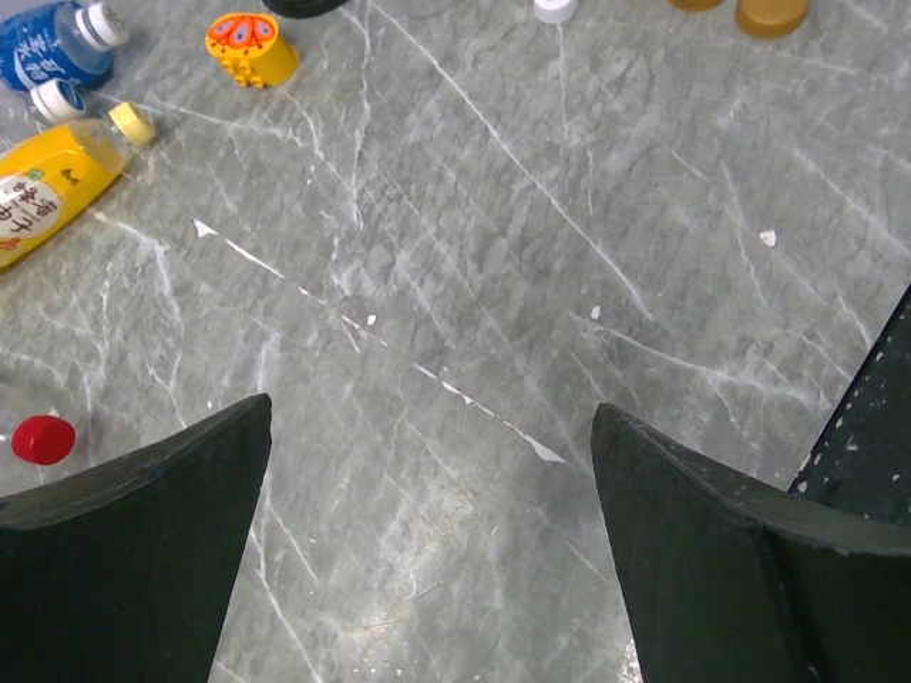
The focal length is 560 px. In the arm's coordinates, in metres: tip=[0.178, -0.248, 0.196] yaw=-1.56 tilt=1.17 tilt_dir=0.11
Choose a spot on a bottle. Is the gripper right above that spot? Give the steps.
Bottle: at (54, 171)
Where the gripper would land: (516, 462)
Error right in the picture ≈ -0.332 m
Error up in the picture ≈ 0.210 m
Picture right, in the arm's axes = (cos(yaw), sin(yaw)) = (cos(-1.56), sin(-1.56)) = (0.011, -1.000)
Picture up, in the arm's axes = (-sin(yaw), cos(yaw)) = (1.000, 0.011)
Move = error right × picture right + error up × picture up = -0.332 × (0.011, -1.000) + 0.210 × (1.000, 0.011) = (0.206, 0.334) m
Target = tip + move = (0.178, -0.248) + (0.206, 0.334) = (0.384, 0.086) m
Distance to move = √(0.206² + 0.334²) = 0.392 m
Lined up (within 0.02 m)? 0.392 ≥ 0.02, so no
